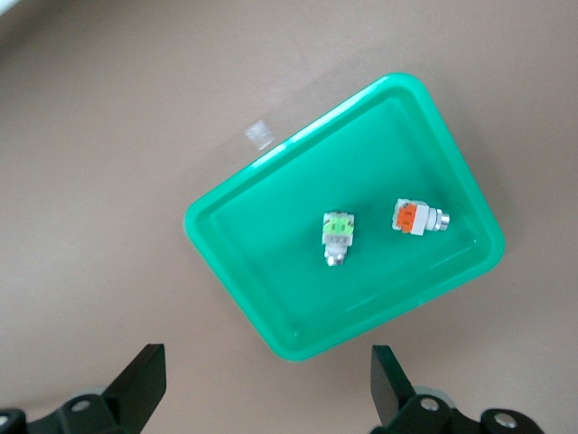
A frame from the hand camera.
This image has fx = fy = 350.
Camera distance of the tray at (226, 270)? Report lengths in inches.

18.0 in

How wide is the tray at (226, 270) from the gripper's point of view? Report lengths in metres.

0.327 m

